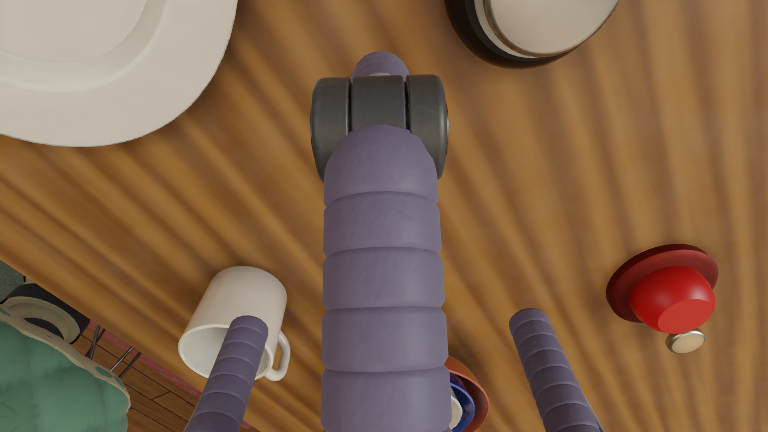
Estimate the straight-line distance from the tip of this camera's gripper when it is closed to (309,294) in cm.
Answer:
35.3

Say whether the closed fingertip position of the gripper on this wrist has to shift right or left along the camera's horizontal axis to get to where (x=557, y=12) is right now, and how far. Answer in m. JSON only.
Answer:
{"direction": "right", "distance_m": 0.105}

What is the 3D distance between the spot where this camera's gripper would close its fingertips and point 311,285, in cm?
34.2

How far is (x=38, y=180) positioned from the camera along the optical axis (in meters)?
0.380

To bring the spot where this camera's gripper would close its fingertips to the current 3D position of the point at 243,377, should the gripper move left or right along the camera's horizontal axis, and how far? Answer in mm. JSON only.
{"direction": "left", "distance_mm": 44}

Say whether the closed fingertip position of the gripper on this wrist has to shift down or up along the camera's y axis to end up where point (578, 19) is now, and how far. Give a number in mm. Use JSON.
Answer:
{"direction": "up", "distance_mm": 135}

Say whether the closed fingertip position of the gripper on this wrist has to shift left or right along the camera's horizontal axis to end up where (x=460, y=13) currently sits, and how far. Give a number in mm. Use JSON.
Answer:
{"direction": "right", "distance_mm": 51}

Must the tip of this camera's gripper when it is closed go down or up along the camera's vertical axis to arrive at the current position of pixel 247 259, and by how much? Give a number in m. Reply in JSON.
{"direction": "down", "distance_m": 0.032}

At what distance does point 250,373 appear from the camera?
0.423 ft

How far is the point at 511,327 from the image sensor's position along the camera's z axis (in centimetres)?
14.3

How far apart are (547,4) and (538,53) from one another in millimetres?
28

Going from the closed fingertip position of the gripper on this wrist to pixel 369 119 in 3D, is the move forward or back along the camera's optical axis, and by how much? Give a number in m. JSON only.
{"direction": "back", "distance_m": 0.085}

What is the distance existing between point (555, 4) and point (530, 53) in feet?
0.097

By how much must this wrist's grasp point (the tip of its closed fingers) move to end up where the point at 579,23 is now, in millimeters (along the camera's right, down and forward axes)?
(120, -133, 118)

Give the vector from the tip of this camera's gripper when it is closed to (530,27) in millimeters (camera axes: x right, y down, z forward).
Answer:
(90, -131, 119)

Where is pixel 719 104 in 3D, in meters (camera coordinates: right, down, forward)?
(0.282, -0.094, 0.341)

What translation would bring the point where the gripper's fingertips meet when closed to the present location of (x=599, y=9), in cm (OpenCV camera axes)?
(13.0, -13.9, 11.4)

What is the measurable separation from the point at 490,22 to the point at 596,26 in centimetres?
6.6

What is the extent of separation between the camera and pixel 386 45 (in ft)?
1.029

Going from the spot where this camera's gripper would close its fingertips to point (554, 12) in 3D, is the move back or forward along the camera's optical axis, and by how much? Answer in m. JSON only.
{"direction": "forward", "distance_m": 0.115}
